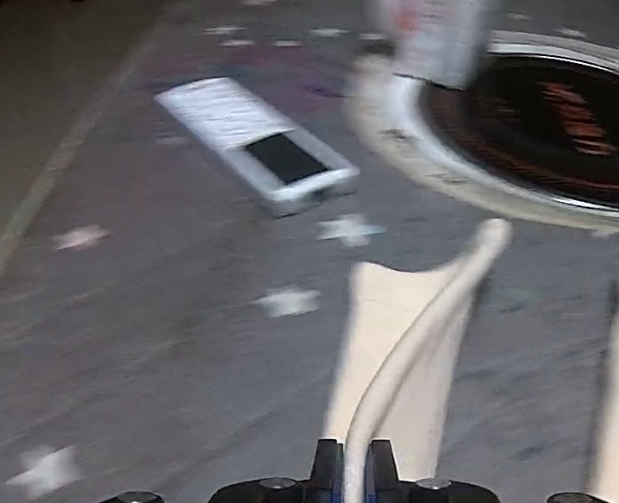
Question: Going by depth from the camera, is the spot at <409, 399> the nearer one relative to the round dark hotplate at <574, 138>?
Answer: yes

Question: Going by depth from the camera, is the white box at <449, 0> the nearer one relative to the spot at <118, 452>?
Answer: no

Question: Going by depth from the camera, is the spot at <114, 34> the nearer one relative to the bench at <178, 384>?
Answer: no

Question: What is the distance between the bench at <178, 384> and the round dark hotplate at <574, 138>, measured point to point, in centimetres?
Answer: around 31.3 cm

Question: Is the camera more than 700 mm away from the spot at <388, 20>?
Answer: no

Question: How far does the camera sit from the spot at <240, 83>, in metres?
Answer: around 0.472 m

